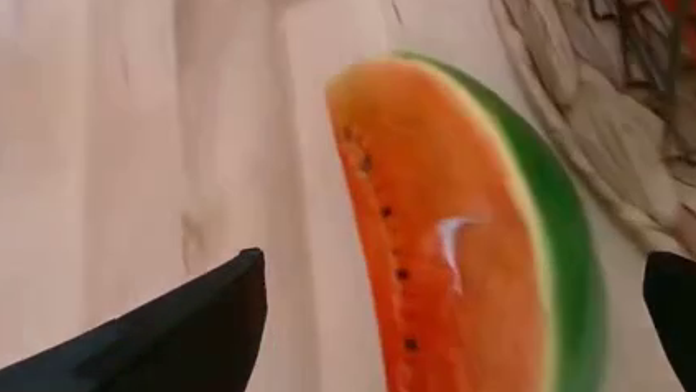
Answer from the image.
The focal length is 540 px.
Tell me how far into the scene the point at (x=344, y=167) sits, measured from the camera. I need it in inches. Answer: 7.1 in.
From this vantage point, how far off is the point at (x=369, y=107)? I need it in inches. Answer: 6.7 in.
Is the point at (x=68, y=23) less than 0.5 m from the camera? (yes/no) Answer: Yes.
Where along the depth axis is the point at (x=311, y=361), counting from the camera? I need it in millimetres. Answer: 180 mm.
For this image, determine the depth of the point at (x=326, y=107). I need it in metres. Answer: 0.203 m.
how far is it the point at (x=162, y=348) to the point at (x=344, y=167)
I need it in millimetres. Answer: 115 mm.
